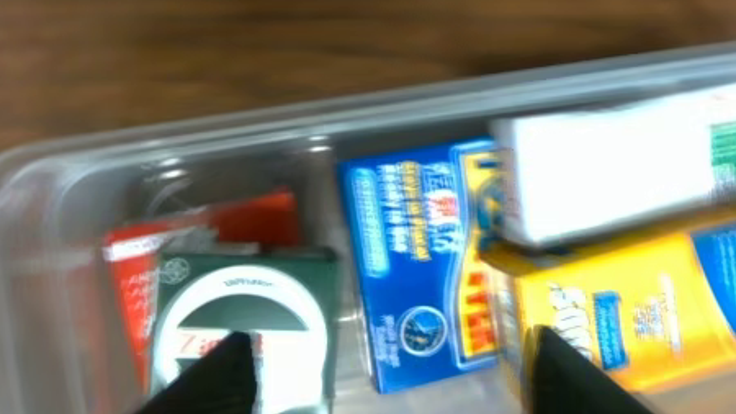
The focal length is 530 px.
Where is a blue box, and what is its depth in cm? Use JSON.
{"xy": [421, 192], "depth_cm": 22.0}
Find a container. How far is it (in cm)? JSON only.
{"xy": [54, 383], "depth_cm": 22.5}
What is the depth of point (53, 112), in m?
0.224
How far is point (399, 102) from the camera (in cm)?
25.2
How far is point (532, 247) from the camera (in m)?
0.215
